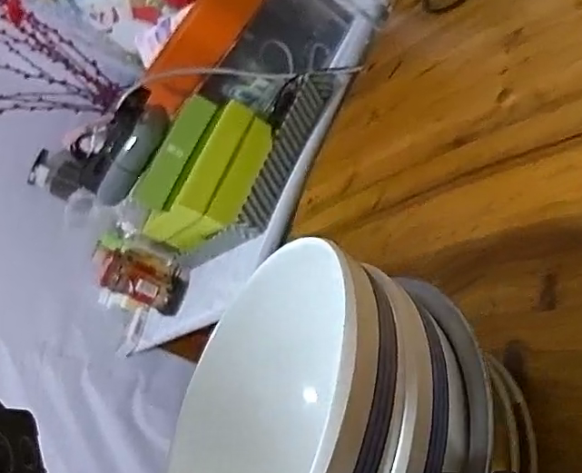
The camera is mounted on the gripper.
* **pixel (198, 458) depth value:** 18.5 centimeters
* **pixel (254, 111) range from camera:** 72.0 centimeters
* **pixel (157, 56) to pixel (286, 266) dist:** 67.9 centimeters
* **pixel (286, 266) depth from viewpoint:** 16.8 centimeters
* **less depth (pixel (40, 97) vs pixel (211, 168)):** pixel (211, 168)
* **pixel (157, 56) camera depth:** 75.9 centimeters
